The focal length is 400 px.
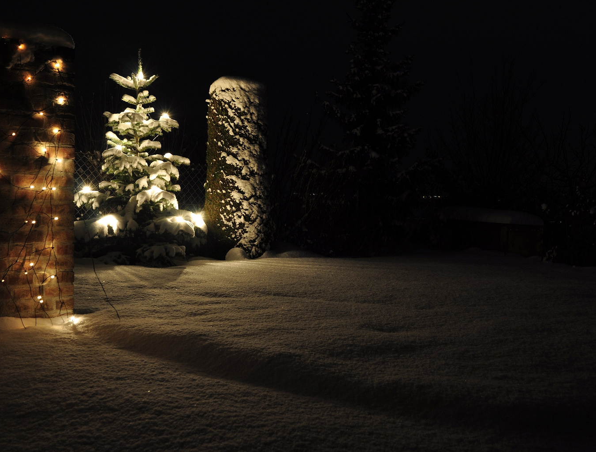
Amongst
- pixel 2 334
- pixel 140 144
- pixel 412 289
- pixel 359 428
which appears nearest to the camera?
pixel 359 428

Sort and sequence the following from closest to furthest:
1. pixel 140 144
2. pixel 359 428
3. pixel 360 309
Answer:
pixel 359 428 → pixel 360 309 → pixel 140 144

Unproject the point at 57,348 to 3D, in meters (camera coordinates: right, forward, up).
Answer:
(-1.18, 1.97, -0.60)

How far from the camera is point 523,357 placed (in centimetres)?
198

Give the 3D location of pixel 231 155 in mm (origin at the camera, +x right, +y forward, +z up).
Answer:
(-886, 5344, 941)

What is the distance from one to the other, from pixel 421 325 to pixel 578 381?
84cm

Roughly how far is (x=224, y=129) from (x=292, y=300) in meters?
3.23

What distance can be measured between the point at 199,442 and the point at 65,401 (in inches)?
23.7

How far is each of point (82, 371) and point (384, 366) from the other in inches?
52.9

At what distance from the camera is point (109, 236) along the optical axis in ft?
15.0

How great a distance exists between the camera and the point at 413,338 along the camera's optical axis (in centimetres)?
221

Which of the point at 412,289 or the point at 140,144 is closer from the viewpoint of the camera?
the point at 412,289

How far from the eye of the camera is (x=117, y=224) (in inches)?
178

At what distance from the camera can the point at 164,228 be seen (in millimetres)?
4576

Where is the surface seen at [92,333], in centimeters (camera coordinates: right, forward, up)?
(-114, 221, -59)

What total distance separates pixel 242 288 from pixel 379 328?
1.27 m

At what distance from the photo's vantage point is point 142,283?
3.38m

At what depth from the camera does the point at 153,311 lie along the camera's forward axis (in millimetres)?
2582

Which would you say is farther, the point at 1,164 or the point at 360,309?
the point at 360,309

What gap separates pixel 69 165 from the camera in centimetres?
238

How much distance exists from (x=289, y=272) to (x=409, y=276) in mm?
1155

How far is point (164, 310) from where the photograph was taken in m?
2.63

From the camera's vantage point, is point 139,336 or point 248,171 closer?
point 139,336
